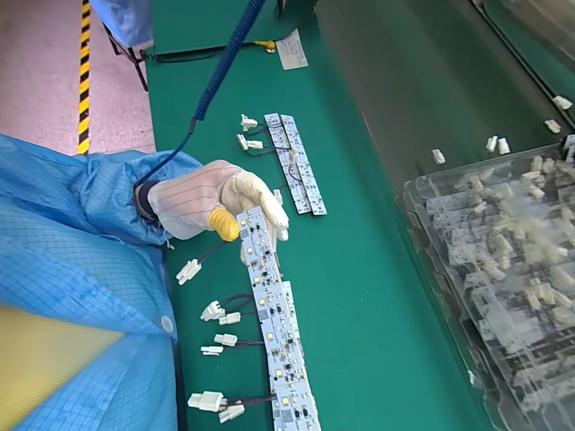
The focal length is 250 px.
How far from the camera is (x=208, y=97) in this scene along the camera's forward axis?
24.0 centimetres

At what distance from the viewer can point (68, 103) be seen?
4.547 feet

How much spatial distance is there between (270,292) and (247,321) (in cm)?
16.0

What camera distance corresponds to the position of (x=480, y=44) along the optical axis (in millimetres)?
656

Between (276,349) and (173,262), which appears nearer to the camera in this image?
(276,349)

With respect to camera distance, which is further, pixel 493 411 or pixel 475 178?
pixel 475 178

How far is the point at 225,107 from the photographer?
1.737 feet

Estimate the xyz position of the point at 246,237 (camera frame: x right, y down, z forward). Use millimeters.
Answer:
(-33, 18, 200)

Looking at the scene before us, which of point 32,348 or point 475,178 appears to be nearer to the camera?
point 32,348

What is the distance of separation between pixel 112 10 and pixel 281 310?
1.575 metres

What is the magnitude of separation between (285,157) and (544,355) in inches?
16.96

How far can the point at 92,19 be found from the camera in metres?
1.547

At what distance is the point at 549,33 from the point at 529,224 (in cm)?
54.7

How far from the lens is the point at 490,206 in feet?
1.232

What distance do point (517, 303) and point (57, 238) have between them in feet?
1.733

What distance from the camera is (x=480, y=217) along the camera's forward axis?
0.369 m

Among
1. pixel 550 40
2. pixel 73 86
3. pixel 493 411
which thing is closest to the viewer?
pixel 493 411

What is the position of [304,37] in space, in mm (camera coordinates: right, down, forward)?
(36, -387, 535)

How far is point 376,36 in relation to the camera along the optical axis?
647 millimetres

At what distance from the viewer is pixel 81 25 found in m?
1.575

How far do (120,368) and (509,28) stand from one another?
981mm

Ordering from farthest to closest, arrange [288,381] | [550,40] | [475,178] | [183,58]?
1. [550,40]
2. [183,58]
3. [475,178]
4. [288,381]

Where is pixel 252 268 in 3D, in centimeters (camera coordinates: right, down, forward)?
(-2.7, 4.1, 19.2)
